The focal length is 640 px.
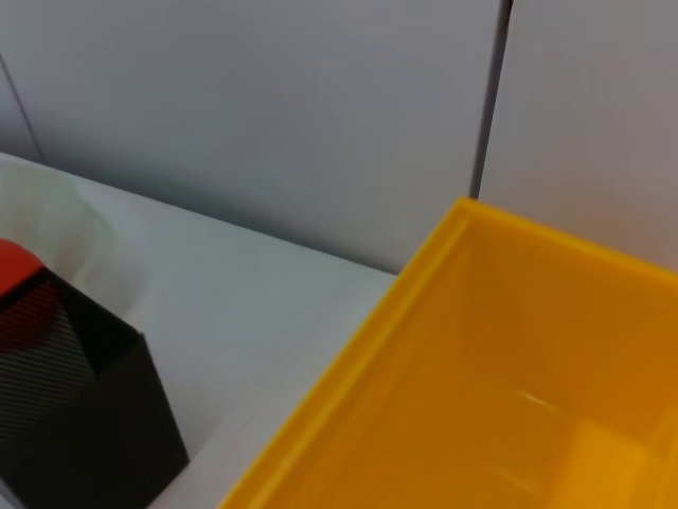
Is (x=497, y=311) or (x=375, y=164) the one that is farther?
(x=375, y=164)

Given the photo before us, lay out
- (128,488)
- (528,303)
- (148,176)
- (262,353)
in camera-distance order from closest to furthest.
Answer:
(128,488)
(528,303)
(262,353)
(148,176)

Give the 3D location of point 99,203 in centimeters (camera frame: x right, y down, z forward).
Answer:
(-19.3, -4.1, 50.5)

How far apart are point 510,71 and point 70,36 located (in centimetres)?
32.2

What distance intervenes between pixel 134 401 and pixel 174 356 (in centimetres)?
11.4

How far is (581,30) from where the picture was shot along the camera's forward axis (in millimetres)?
318

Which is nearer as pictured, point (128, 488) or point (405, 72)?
point (128, 488)

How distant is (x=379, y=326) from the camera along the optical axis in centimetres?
29.2

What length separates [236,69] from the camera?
427 mm

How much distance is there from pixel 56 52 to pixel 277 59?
19.6 cm

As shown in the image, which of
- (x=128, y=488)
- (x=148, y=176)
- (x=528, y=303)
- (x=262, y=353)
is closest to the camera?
(x=128, y=488)

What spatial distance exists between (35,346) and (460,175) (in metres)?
0.26

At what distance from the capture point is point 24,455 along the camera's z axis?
0.24 metres

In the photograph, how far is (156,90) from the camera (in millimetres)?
473

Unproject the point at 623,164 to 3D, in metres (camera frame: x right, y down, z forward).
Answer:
(0.152, -0.050, 0.355)

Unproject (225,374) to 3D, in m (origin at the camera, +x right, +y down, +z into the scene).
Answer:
(-0.073, 0.071, 0.386)

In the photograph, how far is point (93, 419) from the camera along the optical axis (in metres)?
0.27

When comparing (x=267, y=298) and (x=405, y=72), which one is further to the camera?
(x=267, y=298)

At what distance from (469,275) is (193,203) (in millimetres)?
271

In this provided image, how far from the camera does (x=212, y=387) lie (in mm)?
380

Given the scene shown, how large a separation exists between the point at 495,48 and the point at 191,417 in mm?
262

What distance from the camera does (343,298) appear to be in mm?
434

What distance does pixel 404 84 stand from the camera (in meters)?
0.38
